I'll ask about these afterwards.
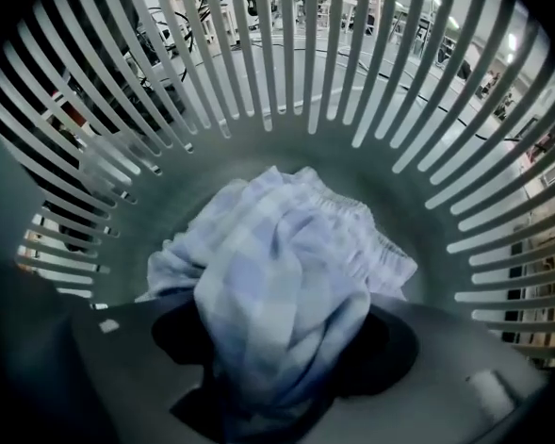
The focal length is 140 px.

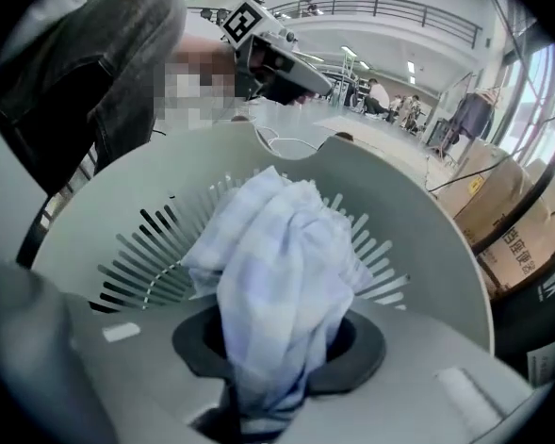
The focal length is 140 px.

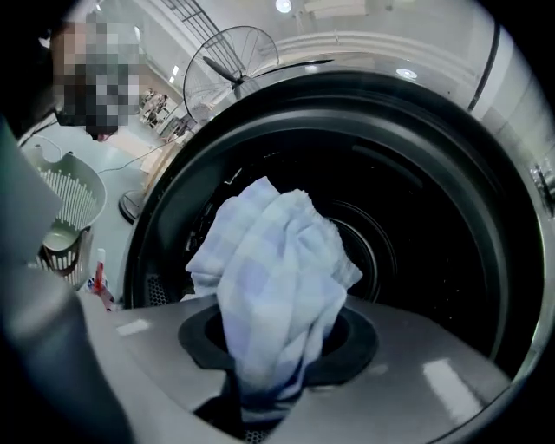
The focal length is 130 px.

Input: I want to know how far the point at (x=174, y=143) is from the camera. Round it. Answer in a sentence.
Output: The point at (x=174, y=143) lies at roughly 70 cm from the camera.
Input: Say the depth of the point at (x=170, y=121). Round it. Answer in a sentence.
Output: Along the camera's viewing axis, the point at (x=170, y=121) is 255 cm out.
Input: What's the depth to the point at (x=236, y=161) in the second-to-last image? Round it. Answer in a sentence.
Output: The camera's distance to the point at (x=236, y=161) in the second-to-last image comes out to 18 cm.
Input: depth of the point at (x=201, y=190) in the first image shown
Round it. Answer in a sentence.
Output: The depth at the point at (x=201, y=190) in the first image shown is 15 cm.
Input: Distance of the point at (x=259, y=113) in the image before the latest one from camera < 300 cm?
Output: Yes
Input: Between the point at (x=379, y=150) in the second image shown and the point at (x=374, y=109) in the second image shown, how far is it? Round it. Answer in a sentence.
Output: Between the point at (x=374, y=109) in the second image shown and the point at (x=379, y=150) in the second image shown, the distance is 268 cm.
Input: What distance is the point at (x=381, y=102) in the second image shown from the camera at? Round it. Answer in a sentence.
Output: In camera coordinates, the point at (x=381, y=102) in the second image shown has a depth of 213 cm.
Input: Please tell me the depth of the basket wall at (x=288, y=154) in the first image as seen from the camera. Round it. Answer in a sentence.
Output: The depth at the basket wall at (x=288, y=154) in the first image is 14 cm.
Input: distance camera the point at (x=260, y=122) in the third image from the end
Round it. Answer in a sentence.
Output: The camera's distance to the point at (x=260, y=122) in the third image from the end comes out to 11 cm.
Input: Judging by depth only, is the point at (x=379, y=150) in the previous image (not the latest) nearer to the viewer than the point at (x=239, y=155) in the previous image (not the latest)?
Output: No
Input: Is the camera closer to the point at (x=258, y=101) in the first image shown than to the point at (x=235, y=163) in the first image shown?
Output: Yes
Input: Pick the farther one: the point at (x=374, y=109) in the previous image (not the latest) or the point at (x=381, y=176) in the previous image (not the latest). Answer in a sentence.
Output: Measured from the camera, the farther of the point at (x=374, y=109) in the previous image (not the latest) and the point at (x=381, y=176) in the previous image (not the latest) is the point at (x=374, y=109) in the previous image (not the latest).
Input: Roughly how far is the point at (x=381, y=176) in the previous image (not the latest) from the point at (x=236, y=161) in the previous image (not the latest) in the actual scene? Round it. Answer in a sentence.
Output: The segment joining the point at (x=381, y=176) in the previous image (not the latest) and the point at (x=236, y=161) in the previous image (not the latest) has a length of 17 cm.
